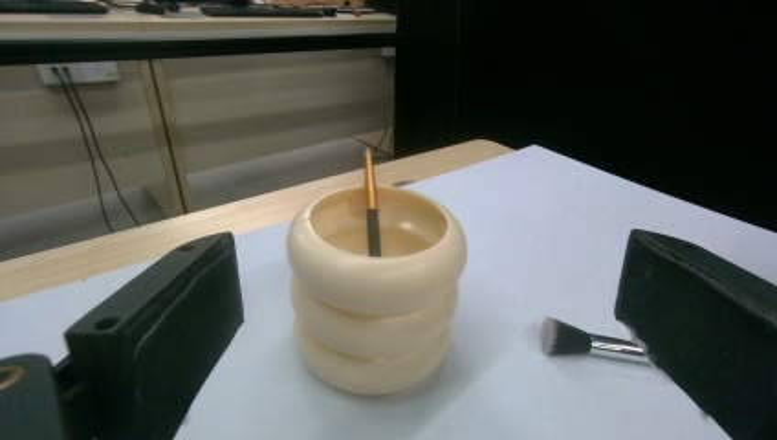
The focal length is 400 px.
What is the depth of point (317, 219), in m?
0.234
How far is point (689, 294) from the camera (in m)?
0.067
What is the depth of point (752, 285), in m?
0.060
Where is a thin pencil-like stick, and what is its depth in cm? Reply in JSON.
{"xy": [372, 224], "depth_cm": 24.9}
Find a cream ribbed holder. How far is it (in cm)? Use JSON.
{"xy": [372, 303], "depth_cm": 19.4}
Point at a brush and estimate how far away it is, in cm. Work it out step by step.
Pixel: (567, 340)
Edge pixels: (540, 335), (632, 342)
Size in pixels = √((632 - 540)² + (342 - 335)²) = 92 px
True size ≈ 6.1 cm
Depth = focal length · true size / size in pixels = 400 · 6.1 / 92 = 26.5 cm
